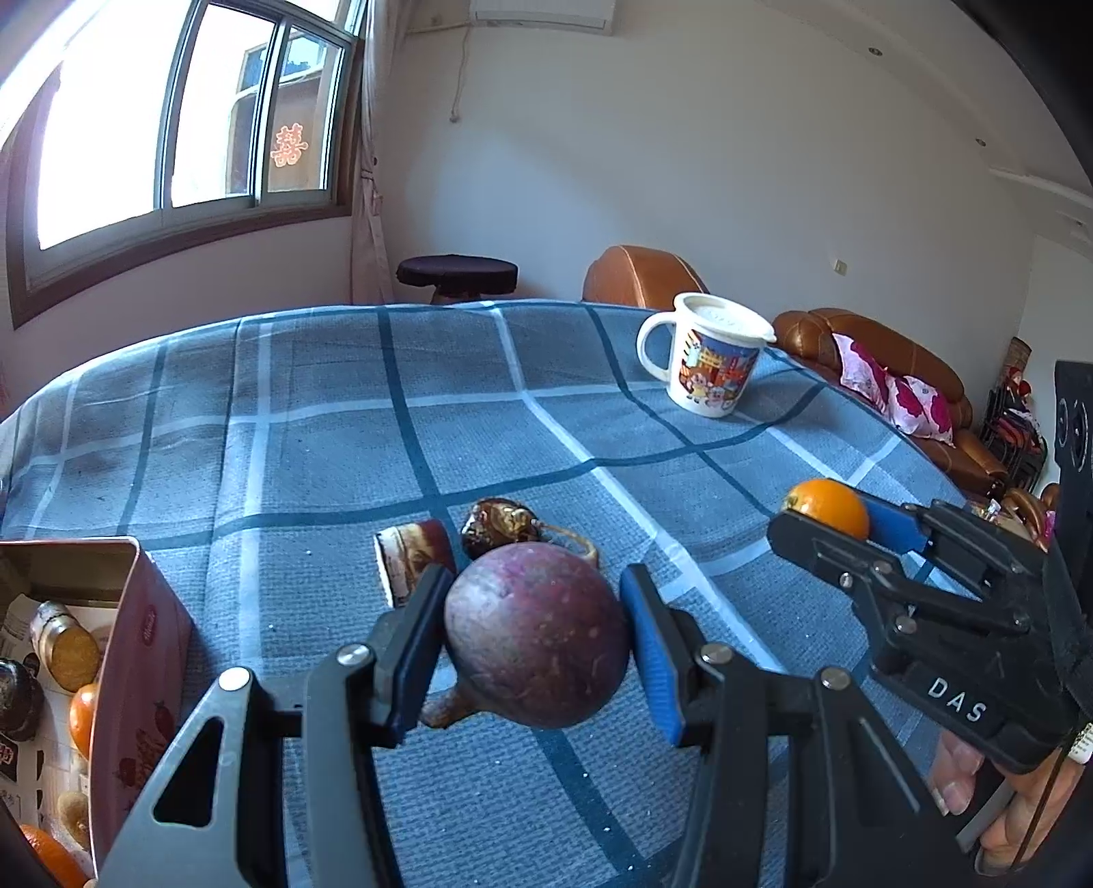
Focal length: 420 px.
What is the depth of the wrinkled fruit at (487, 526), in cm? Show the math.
Physical span ≈ 3.6 cm
Edges: (460, 534), (535, 513)
Span in pixels = √((535 − 460)² + (534 − 513)²) = 78 px
Distance = focal length × physical span ÷ span in pixels = 420 × 3.6 ÷ 78 = 19.4 cm
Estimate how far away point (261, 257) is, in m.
1.24
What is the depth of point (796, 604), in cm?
19.5
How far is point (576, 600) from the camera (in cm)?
9.1
